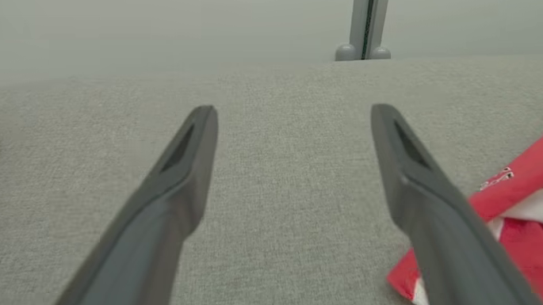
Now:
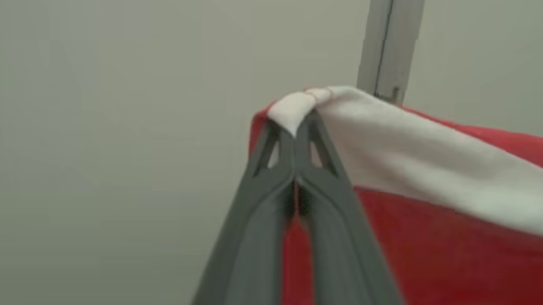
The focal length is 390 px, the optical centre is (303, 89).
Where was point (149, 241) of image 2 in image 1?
[225, 14]
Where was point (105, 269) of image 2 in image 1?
[196, 36]
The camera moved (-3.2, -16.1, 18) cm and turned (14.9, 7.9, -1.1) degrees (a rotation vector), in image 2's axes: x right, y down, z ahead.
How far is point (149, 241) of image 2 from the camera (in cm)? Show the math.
Same point in image 1: (225, 14)
Lens distortion: small
Without the rotation = (225, 14) rotated by (-14.9, -7.9, 1.1) degrees = (169, 114)
Shift in y = 114 - 241 = -127 px
Pixels from centre = 114 - 89 = 25 px
Depth = (focal length * move down - pixels from centre * move ahead) / shift = (390 * (-16.1) - 25 * 18) / (-127) = (-6279 - 450) / (-127) = -6729 / (-127) = 53.0 cm
